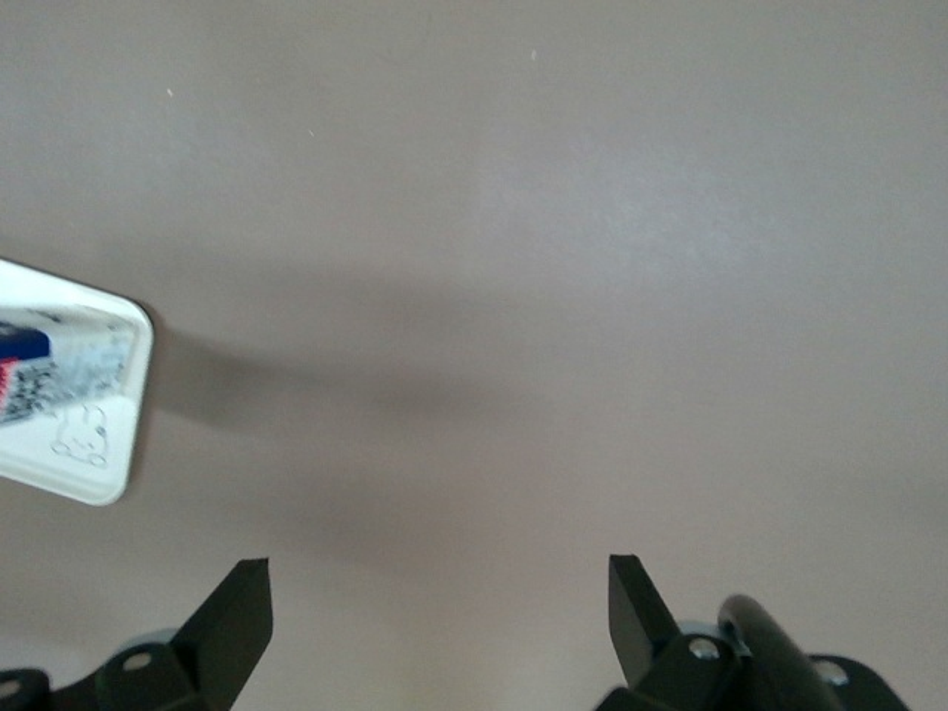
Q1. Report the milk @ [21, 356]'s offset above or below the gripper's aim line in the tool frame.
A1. 1.2 in up

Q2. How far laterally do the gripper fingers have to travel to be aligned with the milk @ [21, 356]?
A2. 12.8 in to the left

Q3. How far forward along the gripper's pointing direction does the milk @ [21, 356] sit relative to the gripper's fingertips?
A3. 10.5 in

